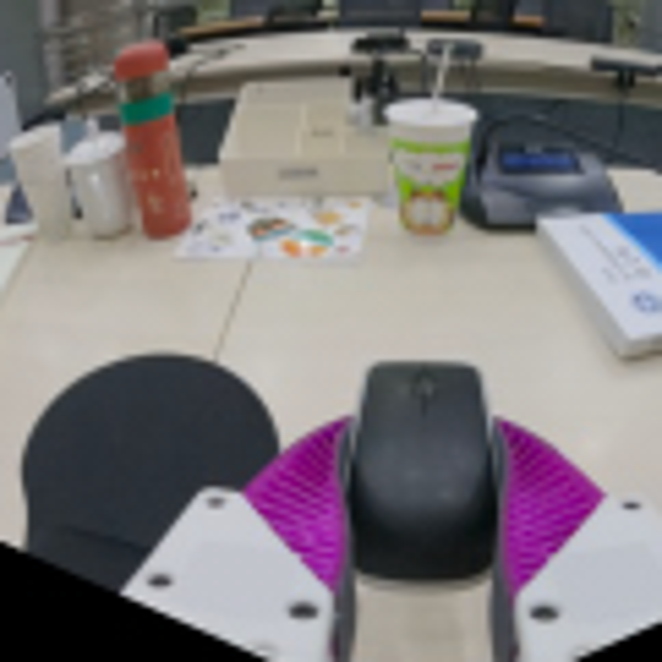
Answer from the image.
<question>In this image, which is closer: the spot at pixel [385, 577] or the spot at pixel [303, 374]? Format: JSON</question>
<answer>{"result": "spot at pixel [385, 577]"}</answer>
<question>camera to the spot at pixel [161, 347] distance pls
Give it in millimeters. Format: JSON</question>
<answer>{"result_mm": 401}</answer>
<question>Tell me which of the spot at pixel [577, 112] and the spot at pixel [555, 374] sits nearer to the lens. Format: JSON</question>
<answer>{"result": "spot at pixel [555, 374]"}</answer>
<question>Depth order question: does the spot at pixel [199, 84] come after the spot at pixel [374, 347] going away from the camera? Format: JSON</question>
<answer>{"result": true}</answer>
<question>Compute the norm of the vector from the spot at pixel [374, 347] to the spot at pixel [303, 374]. Give it in millimeters. Format: JSON</question>
<answer>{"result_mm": 62}</answer>
